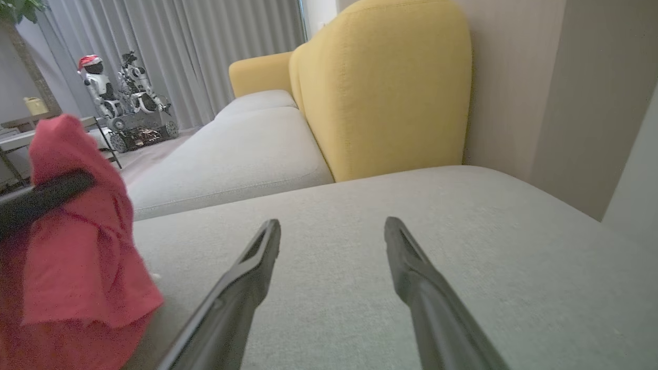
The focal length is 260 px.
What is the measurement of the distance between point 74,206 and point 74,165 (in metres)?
0.03

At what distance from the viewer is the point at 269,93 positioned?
2.43 meters

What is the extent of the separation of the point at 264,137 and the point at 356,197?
577 millimetres

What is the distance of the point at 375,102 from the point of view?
0.54 metres

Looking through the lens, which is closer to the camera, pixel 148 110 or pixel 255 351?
pixel 255 351

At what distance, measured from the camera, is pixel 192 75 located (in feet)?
10.98

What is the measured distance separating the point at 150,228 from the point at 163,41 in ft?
12.10

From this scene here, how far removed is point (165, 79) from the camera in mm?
3304

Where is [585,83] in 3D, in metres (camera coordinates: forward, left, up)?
(0.423, -0.423, 0.168)

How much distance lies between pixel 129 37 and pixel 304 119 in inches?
125.55

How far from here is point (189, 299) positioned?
250 mm

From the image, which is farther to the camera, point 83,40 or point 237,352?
point 83,40

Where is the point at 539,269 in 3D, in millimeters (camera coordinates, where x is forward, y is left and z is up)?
(235, -200, -80)

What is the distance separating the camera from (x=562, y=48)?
15.53 inches

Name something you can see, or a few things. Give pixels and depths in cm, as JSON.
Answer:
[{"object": "yellow backrest", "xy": [386, 85], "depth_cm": 52.4}]

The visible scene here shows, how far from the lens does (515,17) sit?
452 millimetres

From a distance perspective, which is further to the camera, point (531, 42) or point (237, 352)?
point (531, 42)

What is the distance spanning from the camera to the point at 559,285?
21.6 cm
